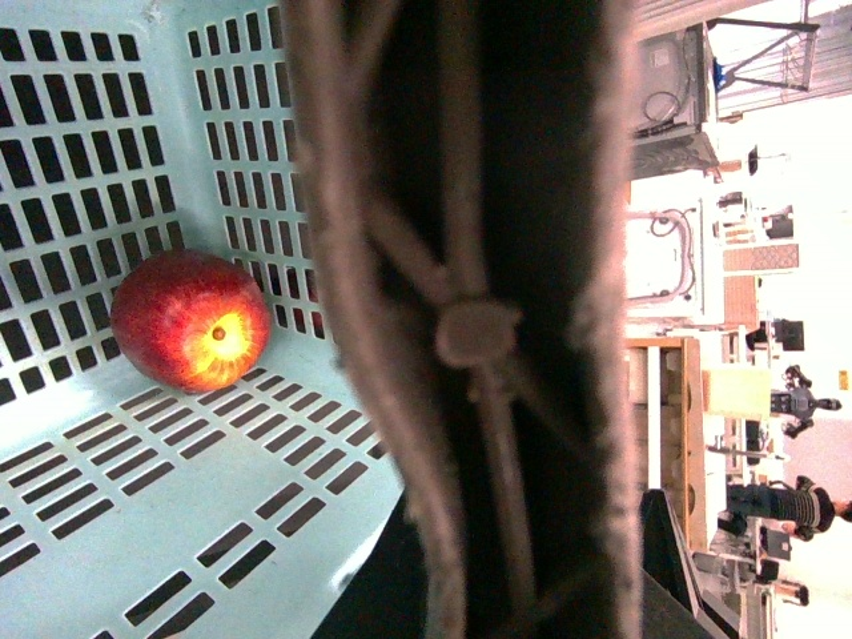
* **camera-to-apple distance:** 272 millimeters.
* **dist the apple at (189, 320) to the basket at (173, 506):** 91 millimeters.
* **width of the apple:** 81 millimeters.
* **the basket depth:** 241 millimeters.
